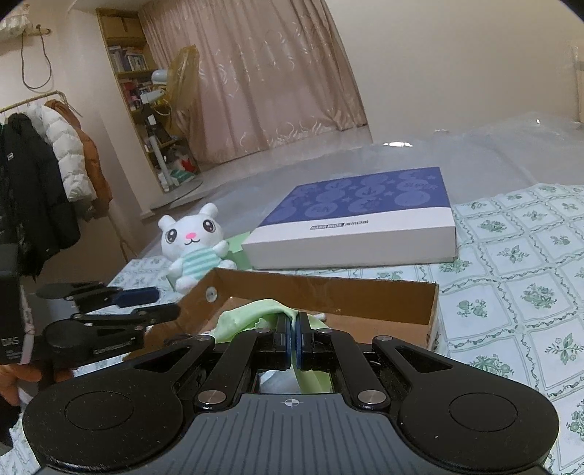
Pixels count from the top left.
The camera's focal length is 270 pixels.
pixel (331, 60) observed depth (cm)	143
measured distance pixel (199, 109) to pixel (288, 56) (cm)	81
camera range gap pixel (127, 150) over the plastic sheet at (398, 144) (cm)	57
